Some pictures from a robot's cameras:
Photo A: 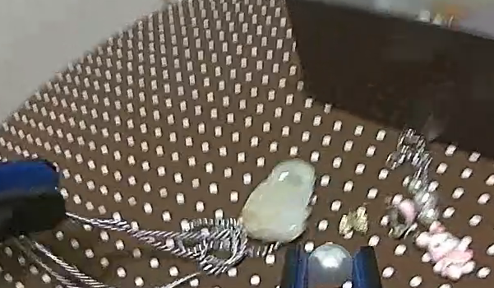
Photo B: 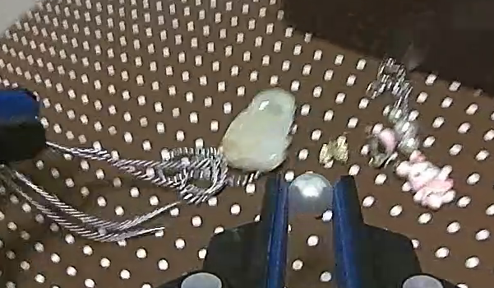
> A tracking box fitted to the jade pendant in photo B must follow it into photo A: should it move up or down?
down
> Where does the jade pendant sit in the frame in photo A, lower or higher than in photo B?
lower
